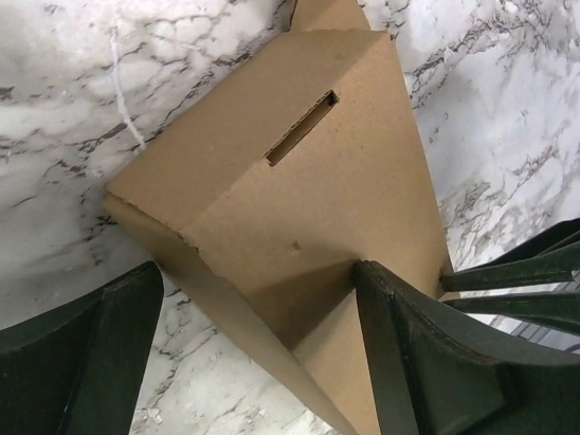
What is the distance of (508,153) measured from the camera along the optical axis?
34.1 cm

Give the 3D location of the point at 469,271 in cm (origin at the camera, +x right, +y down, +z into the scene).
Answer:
(8.0, 2.4, 18.6)

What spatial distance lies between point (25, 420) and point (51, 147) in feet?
0.272

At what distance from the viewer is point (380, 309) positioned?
0.119 metres

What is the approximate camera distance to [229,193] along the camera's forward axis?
0.105 m

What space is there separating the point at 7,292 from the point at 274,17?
0.444 ft

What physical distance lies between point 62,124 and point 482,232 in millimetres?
323

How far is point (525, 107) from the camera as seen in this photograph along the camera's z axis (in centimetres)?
34.0

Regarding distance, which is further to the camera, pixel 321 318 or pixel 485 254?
pixel 485 254

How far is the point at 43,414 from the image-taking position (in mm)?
72

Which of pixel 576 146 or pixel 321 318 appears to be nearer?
pixel 321 318

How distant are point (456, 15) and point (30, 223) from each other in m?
0.243

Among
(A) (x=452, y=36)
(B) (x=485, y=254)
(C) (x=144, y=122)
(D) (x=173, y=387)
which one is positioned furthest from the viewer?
(B) (x=485, y=254)

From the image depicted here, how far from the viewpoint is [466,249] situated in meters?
0.336

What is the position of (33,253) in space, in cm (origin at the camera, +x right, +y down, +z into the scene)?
(-8.0, 1.1, 12.6)

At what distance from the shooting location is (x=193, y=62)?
0.145 m

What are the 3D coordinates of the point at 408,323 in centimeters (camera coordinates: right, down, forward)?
(2.7, 2.4, 9.4)

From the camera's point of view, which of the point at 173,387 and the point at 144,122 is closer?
the point at 144,122

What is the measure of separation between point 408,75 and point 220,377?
0.602ft

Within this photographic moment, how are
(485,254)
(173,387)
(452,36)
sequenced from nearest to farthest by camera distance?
(173,387) → (452,36) → (485,254)

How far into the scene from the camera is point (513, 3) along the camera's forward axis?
28.2cm

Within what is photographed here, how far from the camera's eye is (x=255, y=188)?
110 mm
